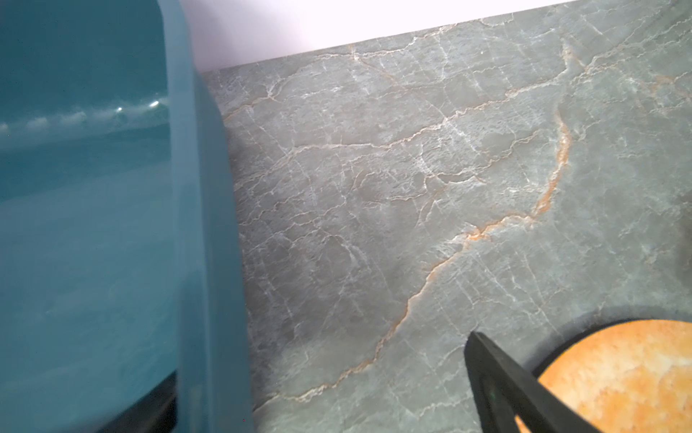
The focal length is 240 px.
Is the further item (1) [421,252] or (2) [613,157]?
(2) [613,157]

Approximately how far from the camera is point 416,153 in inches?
6.17

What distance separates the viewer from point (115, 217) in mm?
137

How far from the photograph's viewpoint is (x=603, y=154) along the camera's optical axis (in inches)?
6.26

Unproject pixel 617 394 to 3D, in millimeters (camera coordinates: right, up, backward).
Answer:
(132, -82, -117)

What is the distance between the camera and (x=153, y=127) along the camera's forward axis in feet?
0.50

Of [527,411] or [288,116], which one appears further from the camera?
[288,116]

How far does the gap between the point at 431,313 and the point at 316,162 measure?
0.344ft

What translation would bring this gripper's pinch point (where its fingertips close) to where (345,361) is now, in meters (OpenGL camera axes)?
(-0.001, -0.019, -0.026)

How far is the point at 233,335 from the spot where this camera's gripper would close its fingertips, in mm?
48

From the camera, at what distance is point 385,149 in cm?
15.7

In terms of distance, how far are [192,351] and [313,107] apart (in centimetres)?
14.6

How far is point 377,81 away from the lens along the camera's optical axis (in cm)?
17.3

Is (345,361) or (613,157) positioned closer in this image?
(345,361)

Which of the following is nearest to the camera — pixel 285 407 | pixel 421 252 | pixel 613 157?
pixel 285 407

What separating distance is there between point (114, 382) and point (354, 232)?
0.445ft

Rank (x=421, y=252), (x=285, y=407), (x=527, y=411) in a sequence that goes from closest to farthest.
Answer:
1. (x=527, y=411)
2. (x=285, y=407)
3. (x=421, y=252)

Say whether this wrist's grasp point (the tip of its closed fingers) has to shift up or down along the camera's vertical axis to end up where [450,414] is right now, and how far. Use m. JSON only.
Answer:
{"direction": "down", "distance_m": 0.039}

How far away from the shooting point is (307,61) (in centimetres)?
17.5

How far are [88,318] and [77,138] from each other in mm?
102

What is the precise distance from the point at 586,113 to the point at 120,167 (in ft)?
1.00

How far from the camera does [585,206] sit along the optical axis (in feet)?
0.48

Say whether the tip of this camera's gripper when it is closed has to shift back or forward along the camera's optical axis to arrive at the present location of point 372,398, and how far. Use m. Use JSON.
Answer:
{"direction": "forward", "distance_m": 0.021}

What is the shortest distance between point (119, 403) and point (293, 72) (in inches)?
7.84

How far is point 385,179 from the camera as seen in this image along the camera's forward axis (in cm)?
15.1

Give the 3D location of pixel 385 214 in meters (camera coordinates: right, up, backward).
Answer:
(0.024, -0.001, -0.144)

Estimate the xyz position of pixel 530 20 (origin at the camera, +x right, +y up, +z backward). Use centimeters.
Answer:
(14.7, 14.3, -19.2)
